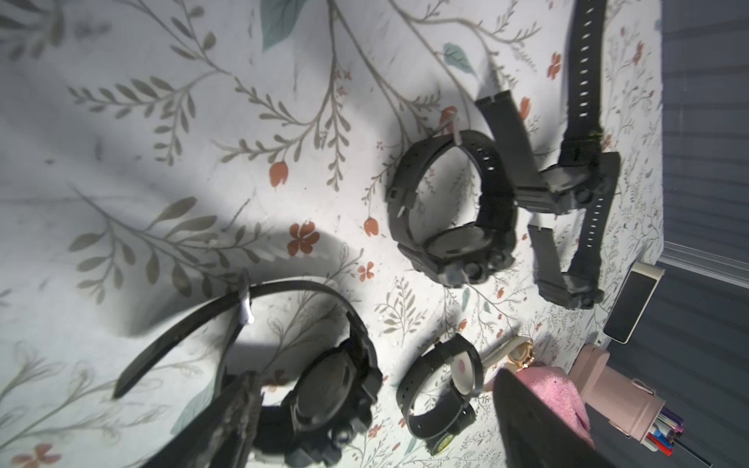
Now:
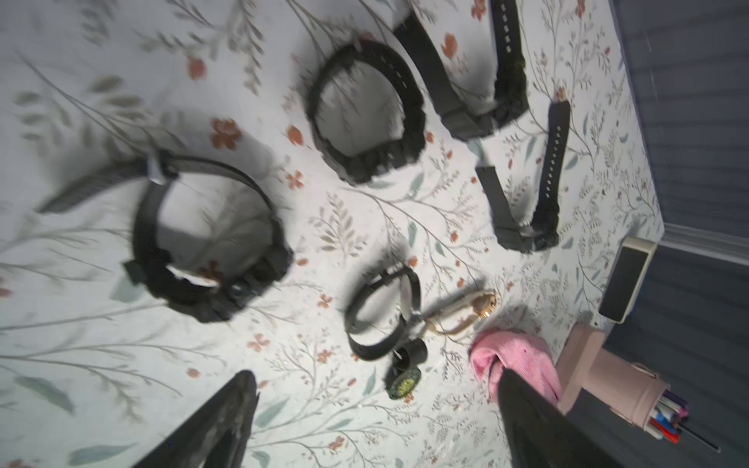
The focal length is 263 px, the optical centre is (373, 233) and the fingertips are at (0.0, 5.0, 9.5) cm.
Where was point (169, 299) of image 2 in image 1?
[258, 452]
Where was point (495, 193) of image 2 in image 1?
[546, 252]
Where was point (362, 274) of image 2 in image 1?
[417, 347]
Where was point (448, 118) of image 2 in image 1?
[521, 191]
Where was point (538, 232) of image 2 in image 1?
[582, 287]
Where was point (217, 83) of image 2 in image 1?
[298, 186]
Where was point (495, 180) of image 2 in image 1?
[550, 242]
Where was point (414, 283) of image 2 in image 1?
[475, 360]
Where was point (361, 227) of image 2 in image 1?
[422, 303]
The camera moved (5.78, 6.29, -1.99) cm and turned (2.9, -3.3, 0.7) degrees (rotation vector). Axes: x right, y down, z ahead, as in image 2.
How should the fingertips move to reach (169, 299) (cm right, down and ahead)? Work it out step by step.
Same point in image 1: (258, 452)
Lens distortion: small
With the camera's turn undone = (258, 452) rotated by (-2.9, 3.3, -0.7) degrees = (274, 471)
Disparity in y = 471 - 299 = 172 px
Pixels from centre = 471 - 233 = 238 px
Depth = (focal length * move down - pixels from centre * move ahead) / disparity = (263 * 6.29 - 238 * (-1.99)) / 172 = (1654.27 - (-473.62)) / 172 = 2127.89 / 172 = 12.4 cm
Right of the camera: about -9.7 cm
Down from the camera: about 2.9 cm
Offset = (right, down, depth) - fingertips = (-9.7, 2.9, 12.4) - (0.0, 5.0, 9.5) = (-9.7, -2.1, 2.9) cm
Would the fingertips close on that exact spot? no
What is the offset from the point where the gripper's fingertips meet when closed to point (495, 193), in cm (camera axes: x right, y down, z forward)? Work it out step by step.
Same point in image 1: (546, 252)
Lens distortion: small
With the camera's turn undone = (546, 252) rotated by (-2.9, 3.3, -0.7) degrees = (570, 264)
Disparity in x = 570 - 495 = 75 px
Pixels from centre = 570 - 373 = 197 px
Depth = (focal length * move right - pixels from centre * move ahead) / disparity = (263 * 5.78 - 197 * (-1.99)) / 75 = (1520.14 - (-392.03)) / 75 = 1912.17 / 75 = 25.5 cm
Right of the camera: about 11.8 cm
Down from the camera: about -3.7 cm
Offset = (right, down, depth) - fingertips = (11.8, -3.7, 25.5) - (0.0, 5.0, 9.5) = (11.8, -8.7, 16.0) cm
Would the fingertips close on that exact spot? no
